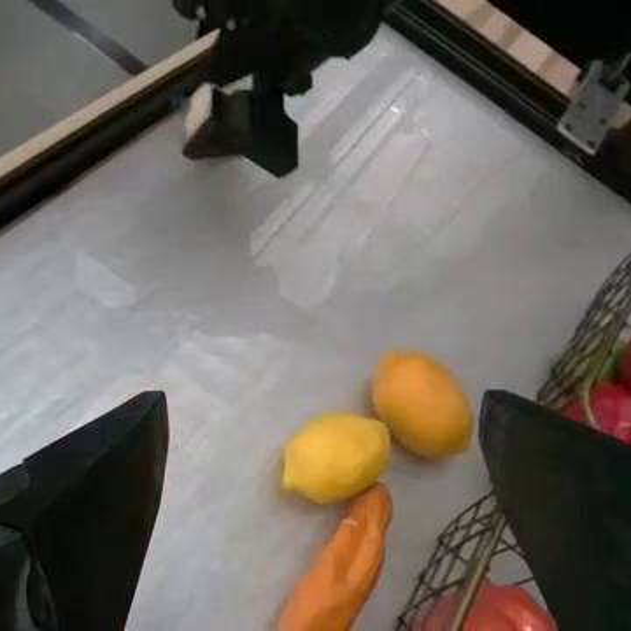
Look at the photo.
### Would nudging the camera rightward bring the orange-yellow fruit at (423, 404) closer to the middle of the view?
yes

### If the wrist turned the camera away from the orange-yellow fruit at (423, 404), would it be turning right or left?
left

